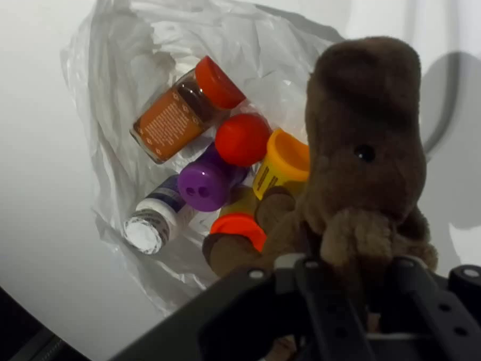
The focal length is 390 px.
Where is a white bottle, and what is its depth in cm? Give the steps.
Location: (163, 216)
Endpoints: (144, 198), (176, 235)
Span in the image = sqrt((176 - 144)^2 + (235 - 198)^2) = 49 px
Physical span ≈ 4.4 cm
Depth = focal length * physical span / span in the image = 390 * 4.4 / 49 = 35.0 cm
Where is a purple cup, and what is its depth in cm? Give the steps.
Location: (208, 177)
Endpoints: (189, 164), (229, 195)
Span in the image = sqrt((229 - 189)^2 + (195 - 164)^2) = 51 px
Physical span ≈ 4.2 cm
Depth = focal length * physical span / span in the image = 390 * 4.2 / 51 = 32.1 cm
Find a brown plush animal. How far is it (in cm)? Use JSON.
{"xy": [355, 206], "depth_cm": 13.4}
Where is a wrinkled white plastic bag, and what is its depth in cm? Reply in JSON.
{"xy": [142, 40], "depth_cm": 30.2}
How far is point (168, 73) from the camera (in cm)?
33.7
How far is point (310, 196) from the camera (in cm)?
14.4
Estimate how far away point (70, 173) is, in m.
0.48
